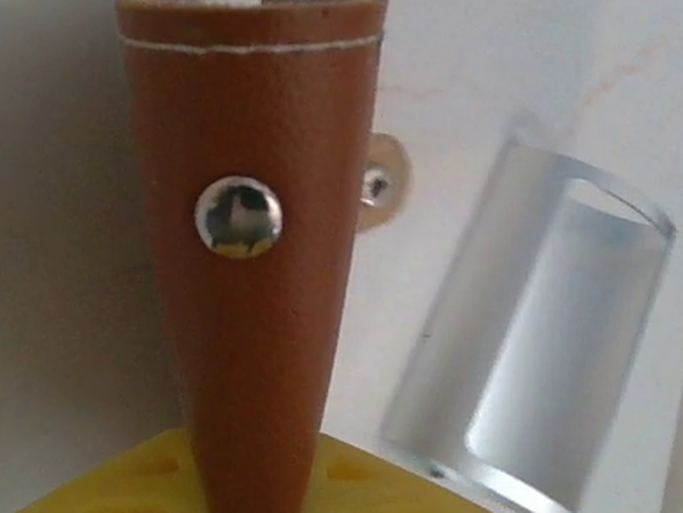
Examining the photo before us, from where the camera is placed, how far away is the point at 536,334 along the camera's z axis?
0.214m

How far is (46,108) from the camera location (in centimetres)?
10.5

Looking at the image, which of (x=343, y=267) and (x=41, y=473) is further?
(x=41, y=473)

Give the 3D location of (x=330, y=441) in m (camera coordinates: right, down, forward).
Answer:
(-0.002, 0.023, 0.089)

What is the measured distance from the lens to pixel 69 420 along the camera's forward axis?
0.119m

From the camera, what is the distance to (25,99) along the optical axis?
4.02 inches

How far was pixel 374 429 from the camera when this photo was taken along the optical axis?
0.665 ft

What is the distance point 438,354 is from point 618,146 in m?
0.173

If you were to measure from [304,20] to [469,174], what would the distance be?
0.585 feet

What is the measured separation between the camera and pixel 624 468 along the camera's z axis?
0.434 m

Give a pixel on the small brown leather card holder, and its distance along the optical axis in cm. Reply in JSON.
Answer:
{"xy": [251, 157], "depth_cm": 5.4}

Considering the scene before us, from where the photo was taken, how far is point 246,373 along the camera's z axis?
0.201ft

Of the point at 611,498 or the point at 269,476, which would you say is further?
the point at 611,498

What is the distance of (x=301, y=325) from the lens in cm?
6.1

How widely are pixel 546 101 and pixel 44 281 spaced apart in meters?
0.204

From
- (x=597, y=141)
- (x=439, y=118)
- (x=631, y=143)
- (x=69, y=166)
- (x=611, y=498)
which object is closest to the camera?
(x=69, y=166)

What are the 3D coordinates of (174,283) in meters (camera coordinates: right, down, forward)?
(-0.015, 0.002, 0.061)
